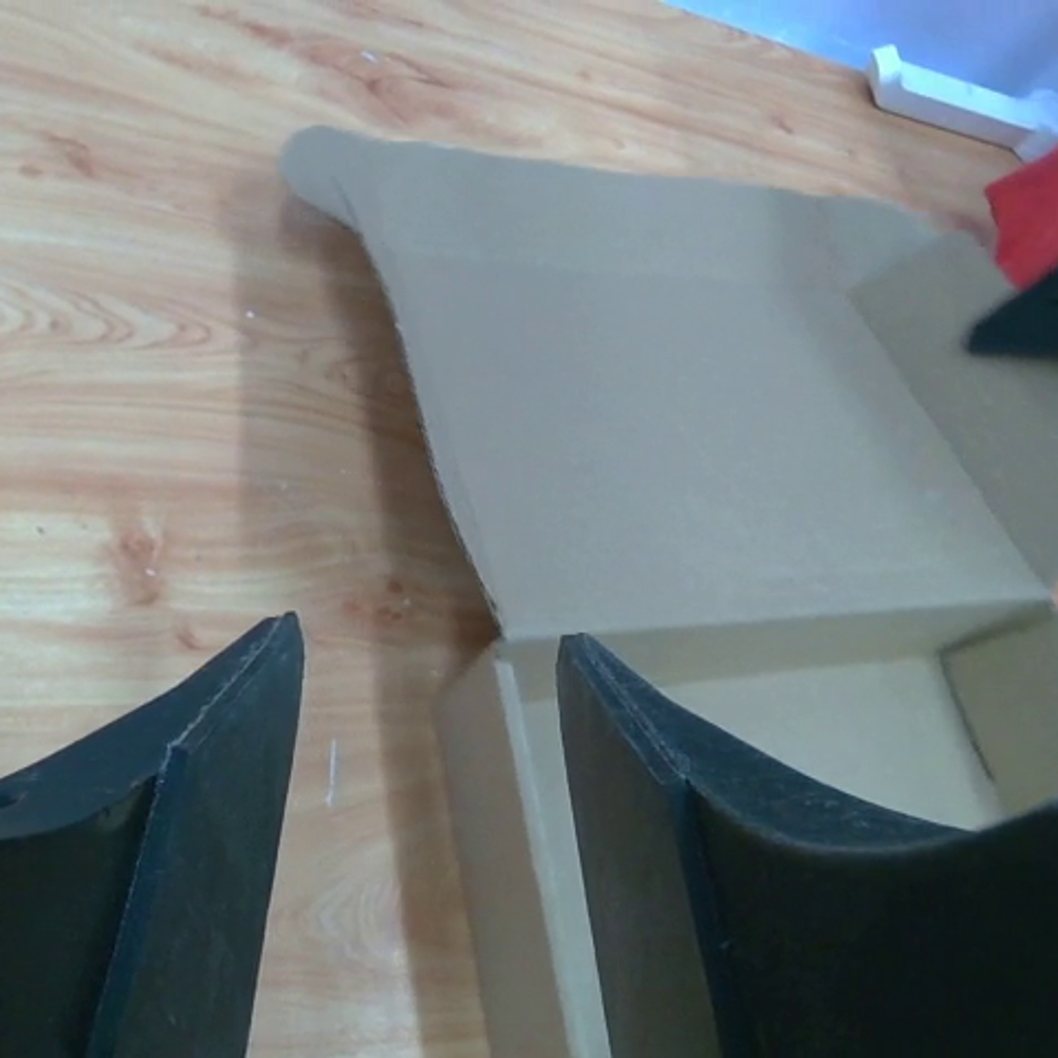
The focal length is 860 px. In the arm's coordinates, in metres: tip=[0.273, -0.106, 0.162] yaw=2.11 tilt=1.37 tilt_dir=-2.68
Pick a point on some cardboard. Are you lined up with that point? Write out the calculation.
Cardboard: pixel (728, 452)
Spot straight below the gripper: (266, 800)
Gap right in the picture ≈ 0.164 m
Gap up in the picture ≈ 0.141 m
Picture right, in the arm's axes = (cos(yaw), sin(yaw)) = (cos(2.11), sin(2.11)) = (-0.513, 0.858)
Picture up, in the arm's axes = (-sin(yaw), cos(yaw)) = (-0.858, -0.513)
Move = gap right × picture right + gap up × picture up = 0.164 × (-0.513, 0.858) + 0.141 × (-0.858, -0.513) = (-0.205, 0.068) m
Goal = tip + move = (0.273, -0.106) + (-0.205, 0.068) = (0.068, -0.038) m
Distance to move = √((-0.205)² + 0.068²) = 0.216 m
Lined up (within 0.02 m)? 0.216 ≥ 0.02, so no
